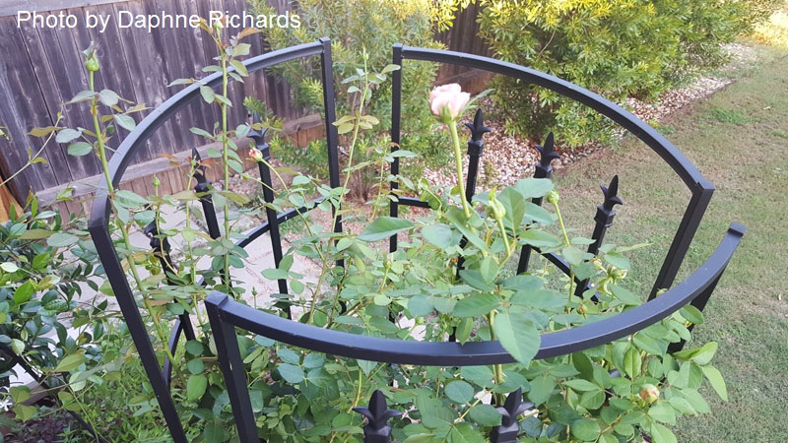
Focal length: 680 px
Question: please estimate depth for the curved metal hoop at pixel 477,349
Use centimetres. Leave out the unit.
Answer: 71.8

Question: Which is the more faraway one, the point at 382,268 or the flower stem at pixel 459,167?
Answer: point at 382,268

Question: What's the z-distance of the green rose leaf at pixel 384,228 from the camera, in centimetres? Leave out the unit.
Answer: 79.5

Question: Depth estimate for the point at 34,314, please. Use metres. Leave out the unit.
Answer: 1.173

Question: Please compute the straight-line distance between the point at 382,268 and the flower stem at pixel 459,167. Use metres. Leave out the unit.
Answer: 0.431

